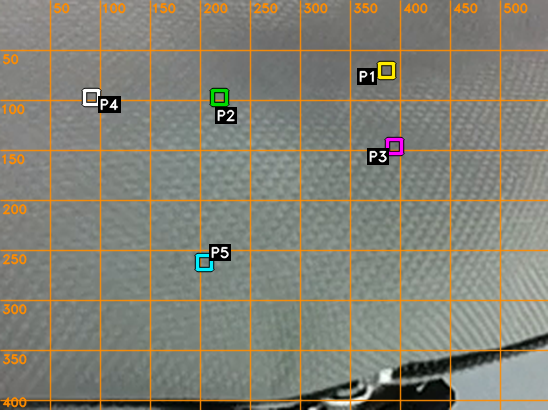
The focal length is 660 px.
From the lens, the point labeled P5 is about 64 mm away.
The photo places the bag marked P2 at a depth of 70 mm.
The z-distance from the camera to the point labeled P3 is 75 mm.
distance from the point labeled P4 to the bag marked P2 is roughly 13 mm
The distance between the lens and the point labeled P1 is 80 mm.
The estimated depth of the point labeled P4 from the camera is 65 mm.
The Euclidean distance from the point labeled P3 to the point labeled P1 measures 11 mm.
